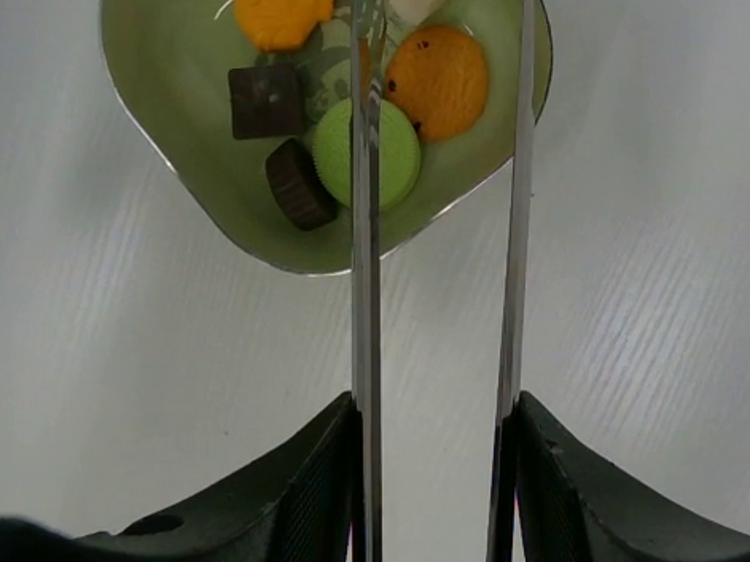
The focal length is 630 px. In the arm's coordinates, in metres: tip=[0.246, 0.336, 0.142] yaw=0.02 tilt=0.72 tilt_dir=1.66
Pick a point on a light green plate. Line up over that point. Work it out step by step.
Light green plate: at (163, 8)
Spot straight below the gripper: (452, 318)
Gap right in the picture ≈ -0.113 m
Gap up in the picture ≈ 0.122 m
Picture right, in the arm's axes = (cos(yaw), sin(yaw)) = (cos(0.02), sin(0.02)) = (1.000, 0.020)
Picture up, in the arm's axes = (-sin(yaw), cos(yaw)) = (-0.020, 1.000)
Move = gap right × picture right + gap up × picture up = -0.113 × (1.000, 0.020) + 0.122 × (-0.020, 1.000) = (-0.115, 0.120) m
Goal = tip + move = (0.246, 0.336) + (-0.115, 0.120) = (0.131, 0.456) m
Distance to move = √((-0.115)² + 0.120²) = 0.166 m
Lined up before the move (within 0.02 m)? 0.166 ≥ 0.02, so no
